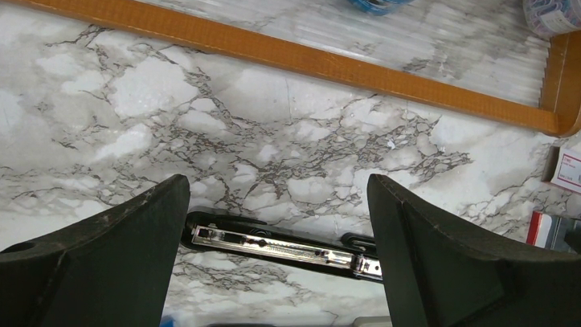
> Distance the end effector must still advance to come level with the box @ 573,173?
12 centimeters.
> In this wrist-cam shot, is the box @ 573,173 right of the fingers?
Yes.
